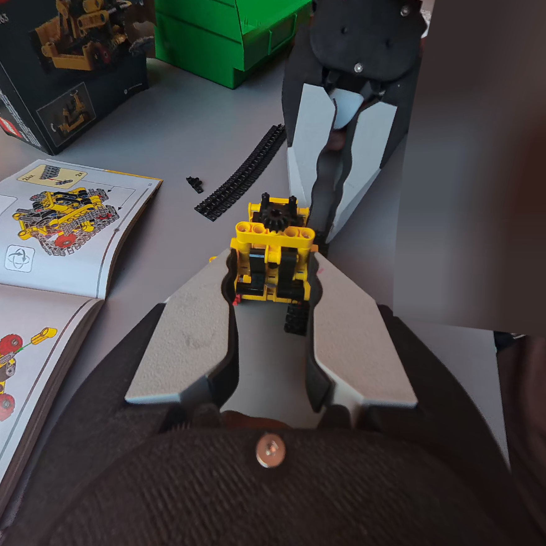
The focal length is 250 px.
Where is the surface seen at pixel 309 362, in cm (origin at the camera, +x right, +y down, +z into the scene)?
(1.1, 2.6, 7.4)

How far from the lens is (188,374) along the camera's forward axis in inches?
2.68

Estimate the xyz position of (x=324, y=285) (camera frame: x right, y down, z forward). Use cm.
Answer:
(2.1, 0.5, 10.2)

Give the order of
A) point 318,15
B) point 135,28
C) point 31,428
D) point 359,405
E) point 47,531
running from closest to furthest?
point 47,531
point 359,405
point 31,428
point 318,15
point 135,28

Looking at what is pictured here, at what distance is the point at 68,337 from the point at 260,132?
258 millimetres

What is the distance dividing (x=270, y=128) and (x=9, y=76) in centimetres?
21.0

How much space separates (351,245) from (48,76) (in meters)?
0.271

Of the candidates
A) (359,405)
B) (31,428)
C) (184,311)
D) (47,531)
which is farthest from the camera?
(31,428)

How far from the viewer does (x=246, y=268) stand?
14.5cm

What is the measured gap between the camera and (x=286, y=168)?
10.10 inches

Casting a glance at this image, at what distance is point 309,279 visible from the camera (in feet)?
0.420

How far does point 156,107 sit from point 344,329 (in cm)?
31.9

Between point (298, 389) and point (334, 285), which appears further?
point (298, 389)

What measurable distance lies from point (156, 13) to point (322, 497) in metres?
0.426

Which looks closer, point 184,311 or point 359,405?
point 359,405

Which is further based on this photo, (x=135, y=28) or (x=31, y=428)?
(x=135, y=28)

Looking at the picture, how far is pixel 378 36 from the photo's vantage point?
16.2 cm

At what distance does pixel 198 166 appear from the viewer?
0.241 m

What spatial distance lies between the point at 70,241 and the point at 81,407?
5.86 inches

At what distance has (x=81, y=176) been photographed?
211 mm

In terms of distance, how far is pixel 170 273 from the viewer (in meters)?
0.184

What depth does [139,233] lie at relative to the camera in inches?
7.76

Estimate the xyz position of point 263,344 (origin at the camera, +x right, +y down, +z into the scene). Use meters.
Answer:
(-0.006, 0.048, 0.167)
